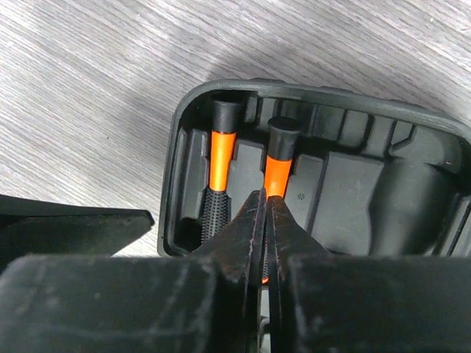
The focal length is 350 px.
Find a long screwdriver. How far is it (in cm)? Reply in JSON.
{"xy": [283, 127], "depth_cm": 15.5}
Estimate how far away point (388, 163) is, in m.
0.169
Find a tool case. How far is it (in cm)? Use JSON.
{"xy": [393, 194], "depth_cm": 17.3}
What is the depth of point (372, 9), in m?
0.157
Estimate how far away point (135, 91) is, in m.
0.198
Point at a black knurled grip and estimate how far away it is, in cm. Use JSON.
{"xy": [216, 200], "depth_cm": 18.1}
